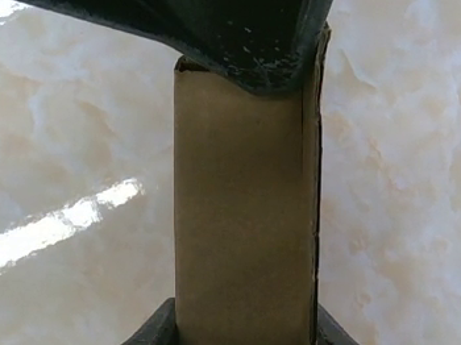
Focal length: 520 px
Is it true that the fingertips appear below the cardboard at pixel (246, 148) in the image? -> Yes.
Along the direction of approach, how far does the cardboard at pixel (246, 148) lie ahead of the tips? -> 1.0cm.
